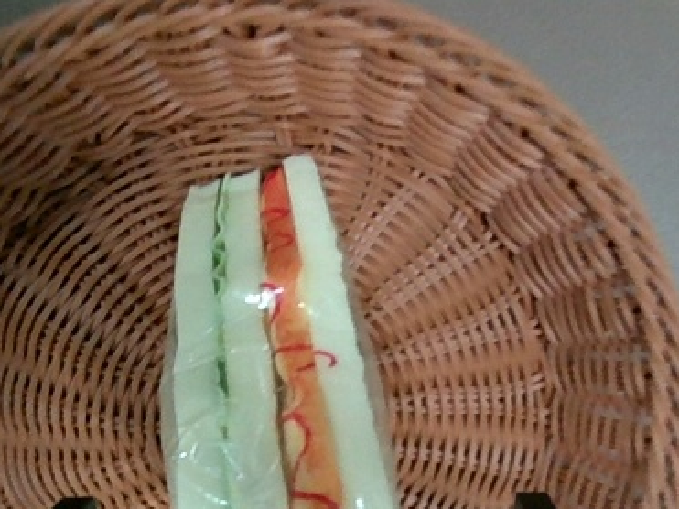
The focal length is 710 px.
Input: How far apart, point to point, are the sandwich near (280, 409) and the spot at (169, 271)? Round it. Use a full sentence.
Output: Between the sandwich near (280, 409) and the spot at (169, 271), the distance is 4 inches.
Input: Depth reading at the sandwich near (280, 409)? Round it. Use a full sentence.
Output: The photo places the sandwich near (280, 409) at a depth of 8 inches.
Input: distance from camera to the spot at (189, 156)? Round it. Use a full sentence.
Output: Relative to the camera, the spot at (189, 156) sits at a depth of 10 inches.
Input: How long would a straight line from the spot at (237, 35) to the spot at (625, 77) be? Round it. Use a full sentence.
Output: The vector from the spot at (237, 35) to the spot at (625, 77) has a length of 6 inches.
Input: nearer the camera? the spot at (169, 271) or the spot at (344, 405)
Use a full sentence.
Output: In this photo, of the spot at (169, 271) and the spot at (344, 405), the one closer to the camera is the spot at (344, 405).
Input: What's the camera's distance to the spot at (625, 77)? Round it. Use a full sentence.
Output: From the look of it, the spot at (625, 77) is 11 inches from the camera.
